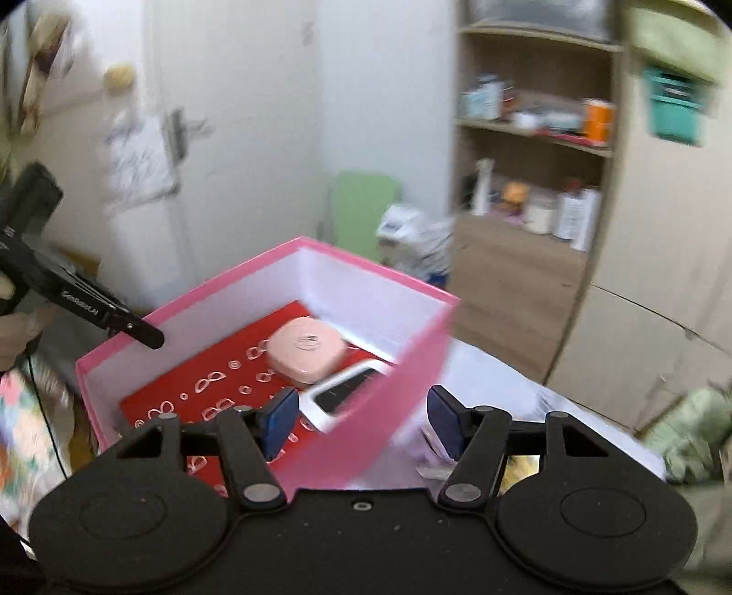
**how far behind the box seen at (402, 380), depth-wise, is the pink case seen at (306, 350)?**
The distance from the camera to the pink case seen at (306, 350) minus the distance to the box seen at (402, 380) comes out to 9.2 cm.

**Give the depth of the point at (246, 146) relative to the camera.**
Looking through the camera, the point at (246, 146) is about 126.6 cm away.

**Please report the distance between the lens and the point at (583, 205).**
From where the picture was taken, the point at (583, 205) is about 78.8 cm away.

